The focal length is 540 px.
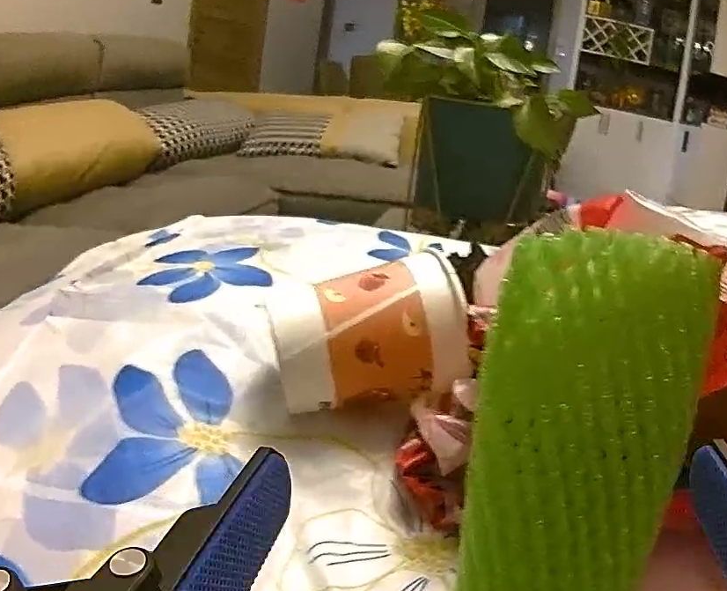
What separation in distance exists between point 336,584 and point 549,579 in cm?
7.3

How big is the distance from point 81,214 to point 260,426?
1.247 metres

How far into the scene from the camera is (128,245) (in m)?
0.412

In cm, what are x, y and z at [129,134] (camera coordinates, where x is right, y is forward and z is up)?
(-77.8, 157.0, 50.6)

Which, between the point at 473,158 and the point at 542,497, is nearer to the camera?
the point at 542,497

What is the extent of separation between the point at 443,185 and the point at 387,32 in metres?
4.757

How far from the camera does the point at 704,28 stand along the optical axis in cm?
364.2

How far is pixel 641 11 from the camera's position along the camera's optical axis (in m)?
3.994

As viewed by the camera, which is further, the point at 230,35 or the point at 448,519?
the point at 230,35

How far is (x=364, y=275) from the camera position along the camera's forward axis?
9.41 inches

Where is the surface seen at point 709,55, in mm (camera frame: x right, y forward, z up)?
(2846, 3584, 2149)

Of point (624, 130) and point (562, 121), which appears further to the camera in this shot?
point (624, 130)

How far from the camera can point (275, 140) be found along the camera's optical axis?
2.109m

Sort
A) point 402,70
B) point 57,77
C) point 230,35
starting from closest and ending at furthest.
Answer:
point 402,70
point 57,77
point 230,35

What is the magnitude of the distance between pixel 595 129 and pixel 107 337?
502.4 centimetres

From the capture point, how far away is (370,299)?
22.6 centimetres

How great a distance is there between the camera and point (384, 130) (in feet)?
6.867

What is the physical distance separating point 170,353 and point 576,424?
204mm

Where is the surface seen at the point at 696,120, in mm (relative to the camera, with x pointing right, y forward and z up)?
(2869, 3922, 1617)

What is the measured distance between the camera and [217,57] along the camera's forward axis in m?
2.954

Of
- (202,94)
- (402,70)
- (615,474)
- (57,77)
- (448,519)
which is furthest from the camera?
(202,94)

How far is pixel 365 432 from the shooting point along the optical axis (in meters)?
0.237

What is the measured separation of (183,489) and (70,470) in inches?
1.93
